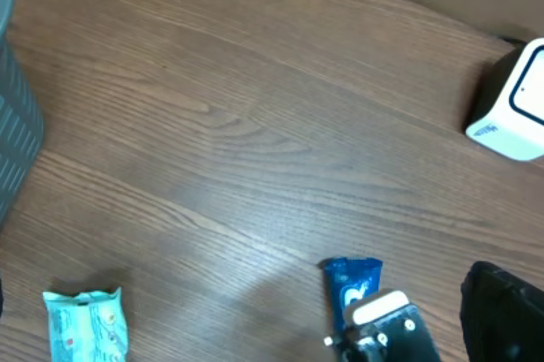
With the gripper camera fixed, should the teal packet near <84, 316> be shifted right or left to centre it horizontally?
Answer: right
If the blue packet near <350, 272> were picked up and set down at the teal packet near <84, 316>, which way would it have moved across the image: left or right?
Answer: left
